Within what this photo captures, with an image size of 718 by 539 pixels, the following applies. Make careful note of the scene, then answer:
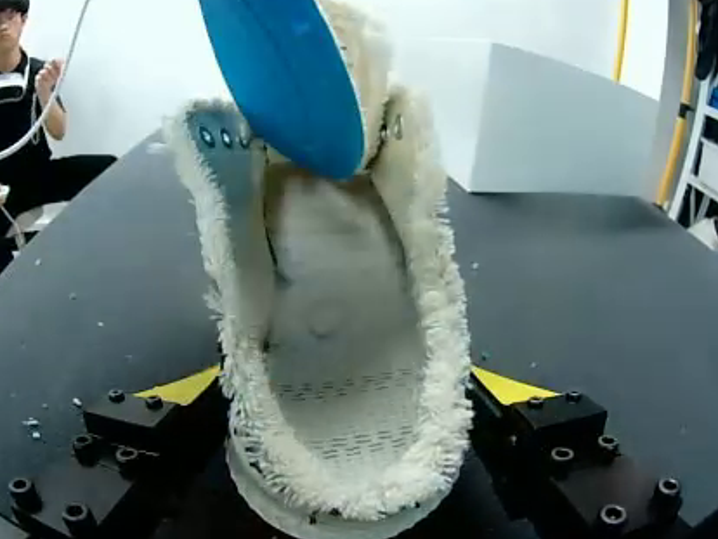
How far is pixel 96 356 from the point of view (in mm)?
132

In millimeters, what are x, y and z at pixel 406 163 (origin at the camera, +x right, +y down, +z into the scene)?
(16, -34, 114)

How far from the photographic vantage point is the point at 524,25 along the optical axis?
1.269 m

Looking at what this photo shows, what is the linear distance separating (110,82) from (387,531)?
69.08 inches

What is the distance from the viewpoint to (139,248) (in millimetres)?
208

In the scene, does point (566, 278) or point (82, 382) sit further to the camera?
point (566, 278)

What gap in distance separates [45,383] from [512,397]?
0.591 ft

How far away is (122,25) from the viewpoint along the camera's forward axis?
102.8cm

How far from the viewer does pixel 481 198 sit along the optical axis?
1.042ft

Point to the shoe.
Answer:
(339,357)

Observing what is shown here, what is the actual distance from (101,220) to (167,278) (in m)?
0.113

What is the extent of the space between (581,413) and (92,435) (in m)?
0.114

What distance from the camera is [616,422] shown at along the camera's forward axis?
0.122 meters

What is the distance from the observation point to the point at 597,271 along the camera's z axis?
0.228m

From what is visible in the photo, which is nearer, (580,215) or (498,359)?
(498,359)

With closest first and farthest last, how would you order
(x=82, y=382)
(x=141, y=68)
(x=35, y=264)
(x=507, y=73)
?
1. (x=82, y=382)
2. (x=35, y=264)
3. (x=507, y=73)
4. (x=141, y=68)

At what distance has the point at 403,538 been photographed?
0.295 feet

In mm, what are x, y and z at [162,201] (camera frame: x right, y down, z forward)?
(-162, -54, 267)
